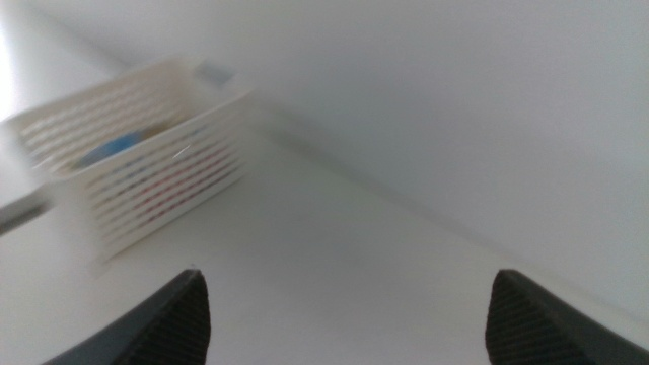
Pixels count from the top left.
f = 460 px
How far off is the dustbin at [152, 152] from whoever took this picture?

57.3 cm

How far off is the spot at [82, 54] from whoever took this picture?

99.2 cm

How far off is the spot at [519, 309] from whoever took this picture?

10.2 cm

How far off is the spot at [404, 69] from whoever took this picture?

55.9 cm

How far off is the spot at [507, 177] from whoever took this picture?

54.3 cm

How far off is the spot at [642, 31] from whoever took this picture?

38.9 cm

